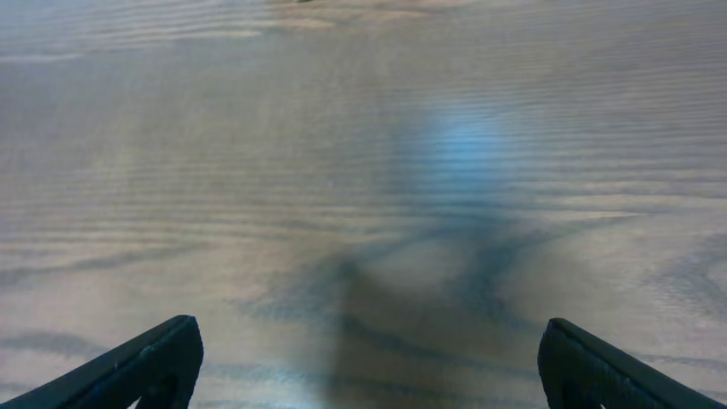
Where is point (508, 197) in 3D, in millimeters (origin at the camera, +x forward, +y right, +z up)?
(218, 84, 5)

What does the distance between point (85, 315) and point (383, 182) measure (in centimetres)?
19.5

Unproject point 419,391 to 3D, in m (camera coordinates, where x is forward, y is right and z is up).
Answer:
(0.181, 0.026, -0.092)

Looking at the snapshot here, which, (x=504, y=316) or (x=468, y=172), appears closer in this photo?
(x=504, y=316)

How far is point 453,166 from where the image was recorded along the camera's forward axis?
0.230 metres

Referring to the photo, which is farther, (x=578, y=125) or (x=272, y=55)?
(x=272, y=55)

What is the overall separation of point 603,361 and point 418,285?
13.5 centimetres

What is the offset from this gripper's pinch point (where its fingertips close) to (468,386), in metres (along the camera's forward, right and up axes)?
(0.084, 0.051, -0.055)

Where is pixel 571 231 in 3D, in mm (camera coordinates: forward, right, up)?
(205, 115, -14)

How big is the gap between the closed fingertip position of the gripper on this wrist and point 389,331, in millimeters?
105

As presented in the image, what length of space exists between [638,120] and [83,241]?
36.4 cm

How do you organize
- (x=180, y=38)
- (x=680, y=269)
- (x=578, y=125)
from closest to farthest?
(x=680, y=269) < (x=578, y=125) < (x=180, y=38)

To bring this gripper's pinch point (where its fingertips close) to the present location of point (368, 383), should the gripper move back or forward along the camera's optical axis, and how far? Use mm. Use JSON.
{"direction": "forward", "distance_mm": 90}

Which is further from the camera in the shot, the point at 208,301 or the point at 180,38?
the point at 180,38

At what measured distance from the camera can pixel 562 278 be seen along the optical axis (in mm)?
195

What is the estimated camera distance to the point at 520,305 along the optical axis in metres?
0.192

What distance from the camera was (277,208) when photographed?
232 mm

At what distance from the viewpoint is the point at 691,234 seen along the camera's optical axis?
0.197m

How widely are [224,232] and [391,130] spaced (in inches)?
4.96

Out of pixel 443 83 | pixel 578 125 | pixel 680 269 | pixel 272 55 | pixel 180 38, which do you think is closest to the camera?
pixel 680 269

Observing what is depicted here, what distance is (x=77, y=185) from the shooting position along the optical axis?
258mm

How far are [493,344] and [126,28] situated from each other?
38.5cm

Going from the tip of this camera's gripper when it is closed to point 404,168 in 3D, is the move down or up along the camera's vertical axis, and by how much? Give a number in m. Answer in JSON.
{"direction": "up", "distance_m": 0.057}

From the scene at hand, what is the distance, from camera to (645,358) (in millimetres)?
175

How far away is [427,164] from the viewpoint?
23.3cm

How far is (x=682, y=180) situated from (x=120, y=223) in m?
0.345

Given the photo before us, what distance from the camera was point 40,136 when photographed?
0.922ft
